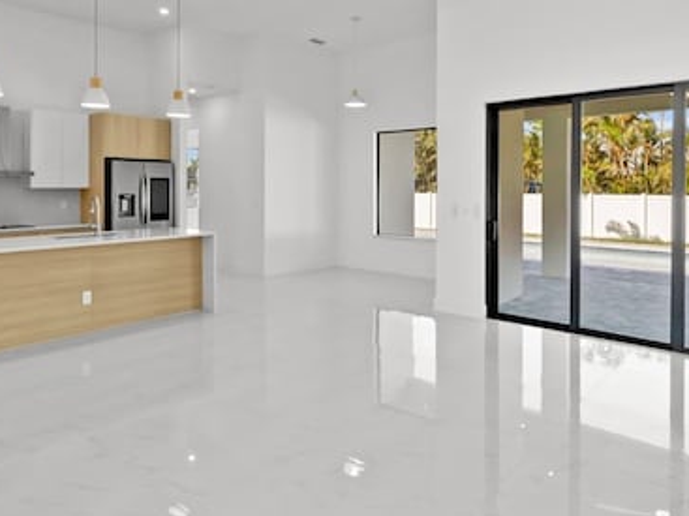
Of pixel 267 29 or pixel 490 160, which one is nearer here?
pixel 490 160

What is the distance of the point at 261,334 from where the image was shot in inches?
202

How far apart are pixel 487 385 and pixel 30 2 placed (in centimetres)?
650

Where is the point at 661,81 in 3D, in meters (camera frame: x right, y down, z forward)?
(2.52, -1.41, 4.44)

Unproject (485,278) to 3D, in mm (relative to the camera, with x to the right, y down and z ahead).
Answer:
(1386, 186, 5701)

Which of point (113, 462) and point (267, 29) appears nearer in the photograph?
point (113, 462)

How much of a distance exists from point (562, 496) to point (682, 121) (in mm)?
3324

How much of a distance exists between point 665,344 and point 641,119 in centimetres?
185

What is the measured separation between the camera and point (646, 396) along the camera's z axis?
3.64 meters

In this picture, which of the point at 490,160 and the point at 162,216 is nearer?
the point at 490,160

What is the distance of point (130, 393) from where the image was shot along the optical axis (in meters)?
3.69

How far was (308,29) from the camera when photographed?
760cm

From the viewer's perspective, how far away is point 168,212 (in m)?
7.88

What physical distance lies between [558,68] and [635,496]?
147 inches

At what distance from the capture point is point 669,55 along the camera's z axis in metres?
4.38

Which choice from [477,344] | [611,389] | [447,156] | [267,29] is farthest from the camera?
[267,29]

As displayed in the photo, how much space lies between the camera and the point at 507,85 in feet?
17.5

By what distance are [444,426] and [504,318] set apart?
2676 millimetres

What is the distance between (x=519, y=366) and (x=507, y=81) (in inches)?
106

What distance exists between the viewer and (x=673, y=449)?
2.93 metres

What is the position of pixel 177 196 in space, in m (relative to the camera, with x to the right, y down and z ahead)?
(-2.31, -0.88, 7.95)

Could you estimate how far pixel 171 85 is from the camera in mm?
7763

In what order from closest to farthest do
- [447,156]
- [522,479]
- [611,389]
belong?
[522,479]
[611,389]
[447,156]
